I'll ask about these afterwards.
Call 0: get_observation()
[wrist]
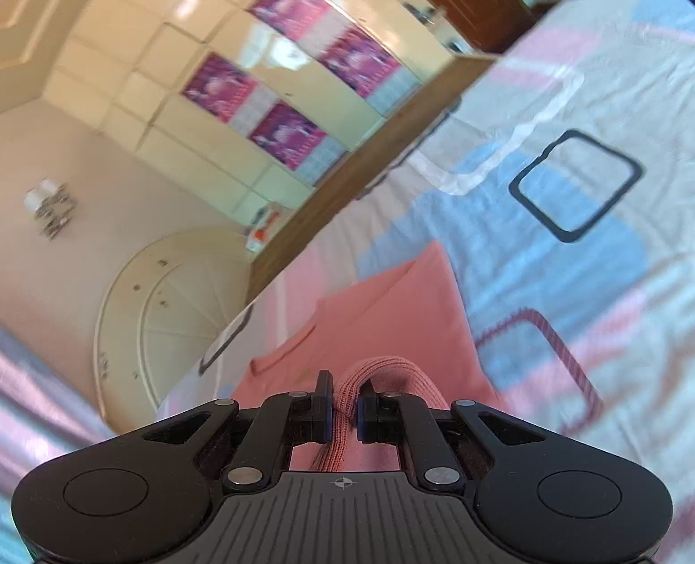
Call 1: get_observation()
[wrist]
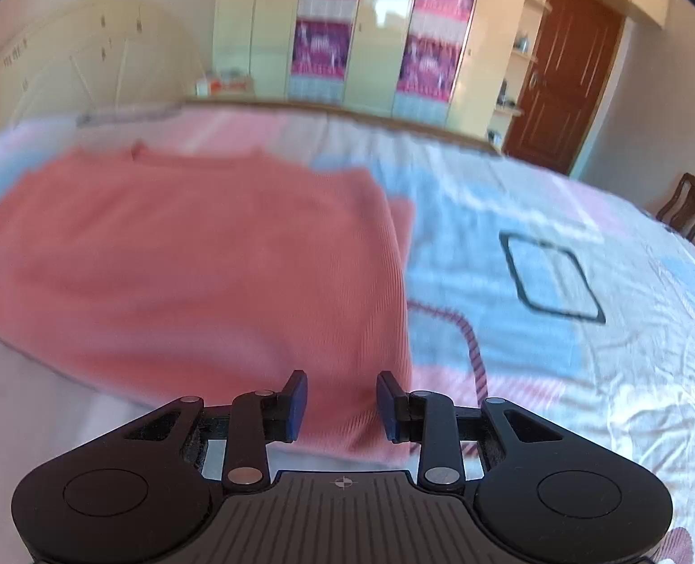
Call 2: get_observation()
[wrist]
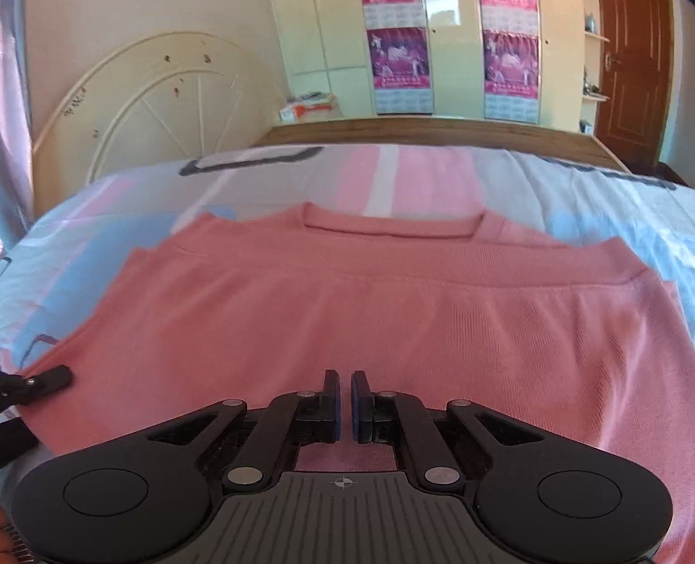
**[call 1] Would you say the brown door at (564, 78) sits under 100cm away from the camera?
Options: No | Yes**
No

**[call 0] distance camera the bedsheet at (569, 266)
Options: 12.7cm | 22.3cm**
22.3cm

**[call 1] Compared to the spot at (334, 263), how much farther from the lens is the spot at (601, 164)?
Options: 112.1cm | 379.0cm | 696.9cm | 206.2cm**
206.2cm

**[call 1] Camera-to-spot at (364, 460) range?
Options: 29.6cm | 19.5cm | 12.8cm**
12.8cm

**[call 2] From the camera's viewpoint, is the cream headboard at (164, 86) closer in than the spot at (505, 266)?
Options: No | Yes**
No

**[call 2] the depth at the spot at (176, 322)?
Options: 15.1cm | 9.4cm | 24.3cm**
24.3cm

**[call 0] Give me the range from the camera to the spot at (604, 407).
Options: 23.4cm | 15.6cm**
15.6cm

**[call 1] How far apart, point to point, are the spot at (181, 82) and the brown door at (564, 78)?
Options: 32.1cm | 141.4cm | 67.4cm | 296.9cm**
296.9cm

